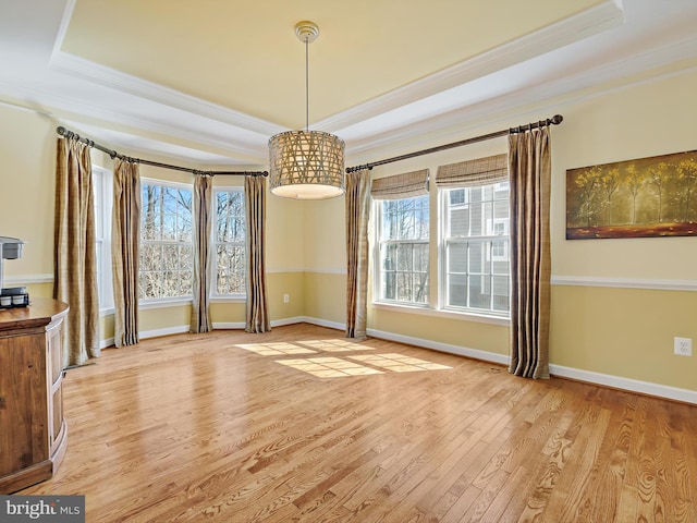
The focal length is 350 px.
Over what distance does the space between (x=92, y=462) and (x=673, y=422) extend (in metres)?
3.67

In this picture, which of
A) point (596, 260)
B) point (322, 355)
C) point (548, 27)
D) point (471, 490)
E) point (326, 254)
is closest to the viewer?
point (471, 490)

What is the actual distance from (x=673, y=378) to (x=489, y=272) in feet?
5.48

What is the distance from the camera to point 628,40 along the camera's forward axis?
8.40ft

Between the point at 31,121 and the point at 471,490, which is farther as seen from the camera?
the point at 31,121

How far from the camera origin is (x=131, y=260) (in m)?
4.43

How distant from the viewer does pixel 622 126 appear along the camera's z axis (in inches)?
115

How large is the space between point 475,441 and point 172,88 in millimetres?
4008

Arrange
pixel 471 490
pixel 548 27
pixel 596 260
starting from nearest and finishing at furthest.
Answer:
1. pixel 471 490
2. pixel 548 27
3. pixel 596 260

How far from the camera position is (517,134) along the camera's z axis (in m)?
3.37

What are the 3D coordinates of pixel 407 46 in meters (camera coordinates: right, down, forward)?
(0.47, -1.72, 2.81)

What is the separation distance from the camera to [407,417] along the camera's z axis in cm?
252

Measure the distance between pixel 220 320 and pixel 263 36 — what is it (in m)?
3.96

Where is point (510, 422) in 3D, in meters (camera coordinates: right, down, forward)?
(1.12, 1.11, 2.44)

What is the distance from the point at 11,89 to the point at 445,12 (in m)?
3.79

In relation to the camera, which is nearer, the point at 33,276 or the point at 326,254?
the point at 33,276

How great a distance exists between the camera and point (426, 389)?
303 centimetres

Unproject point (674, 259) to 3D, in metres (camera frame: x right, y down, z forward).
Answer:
(2.51, -0.01, 2.71)

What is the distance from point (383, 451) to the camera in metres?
2.09

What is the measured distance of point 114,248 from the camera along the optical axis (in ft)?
14.1

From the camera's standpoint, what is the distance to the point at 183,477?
1839mm

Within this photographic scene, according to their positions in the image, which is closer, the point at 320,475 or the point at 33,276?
the point at 320,475

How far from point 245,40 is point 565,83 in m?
2.73
